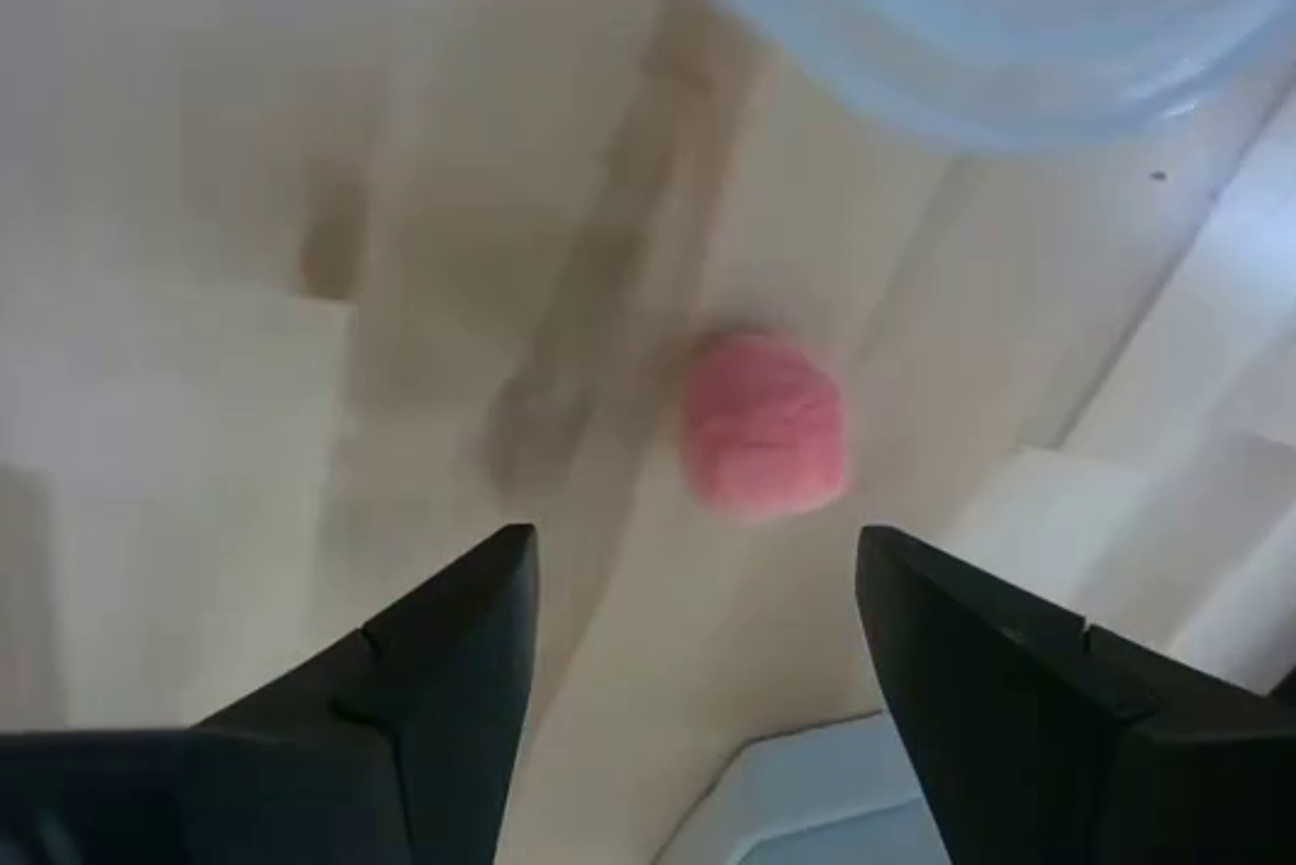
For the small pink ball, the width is 0.03 m.
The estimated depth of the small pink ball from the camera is 0.13 m.
